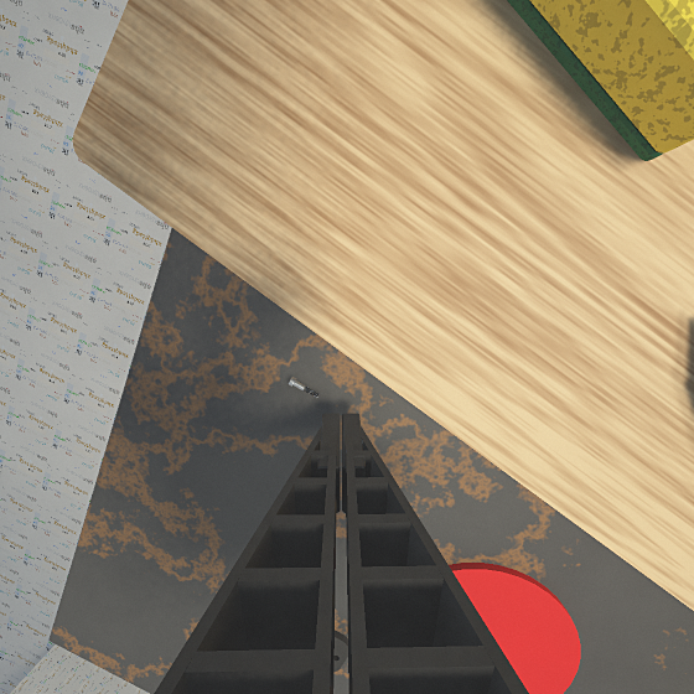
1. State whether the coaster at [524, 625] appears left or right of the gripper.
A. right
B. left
A.
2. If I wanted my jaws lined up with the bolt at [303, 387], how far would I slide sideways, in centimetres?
1.9 centimetres to the left
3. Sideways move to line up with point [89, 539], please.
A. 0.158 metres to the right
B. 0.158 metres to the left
B.
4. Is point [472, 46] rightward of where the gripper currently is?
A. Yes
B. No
A.
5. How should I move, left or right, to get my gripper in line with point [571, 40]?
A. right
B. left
A.
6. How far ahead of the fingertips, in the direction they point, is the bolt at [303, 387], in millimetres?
20 millimetres
